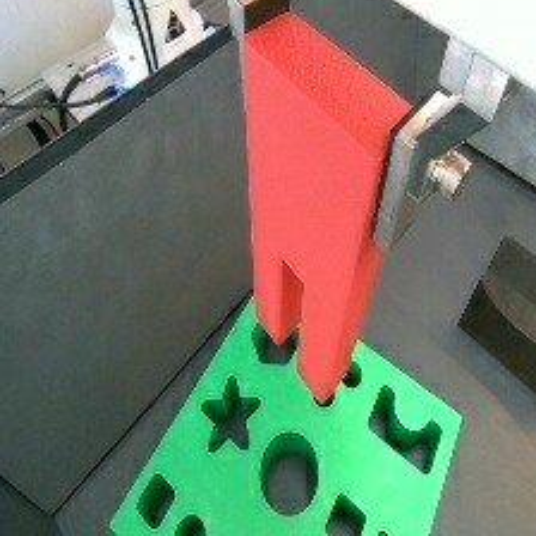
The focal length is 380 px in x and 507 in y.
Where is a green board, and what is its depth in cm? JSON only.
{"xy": [235, 372], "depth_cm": 37.7}
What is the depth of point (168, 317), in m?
0.420
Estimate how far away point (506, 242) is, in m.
0.470
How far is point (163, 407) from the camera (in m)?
0.409
